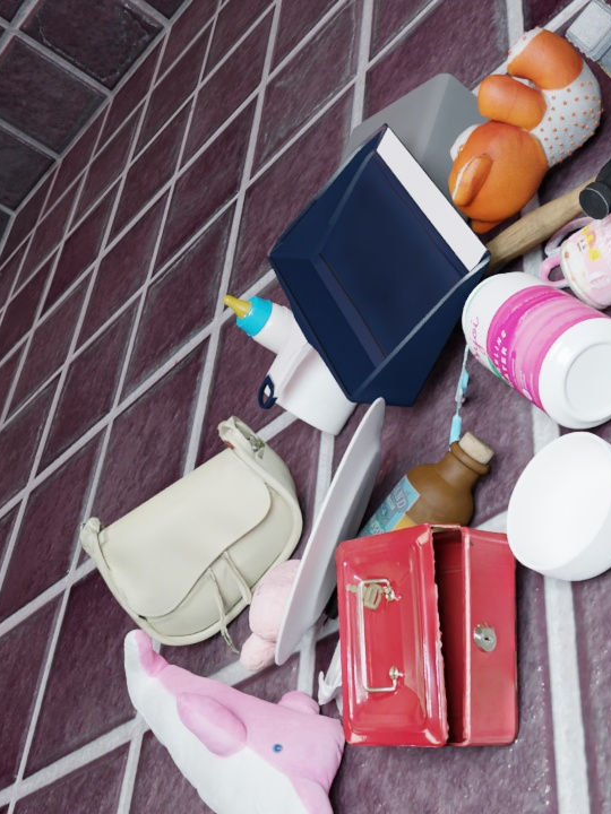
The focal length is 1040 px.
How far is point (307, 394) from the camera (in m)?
1.07
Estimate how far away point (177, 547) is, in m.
0.98
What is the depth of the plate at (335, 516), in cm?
89.6
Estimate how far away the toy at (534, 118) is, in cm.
96.0
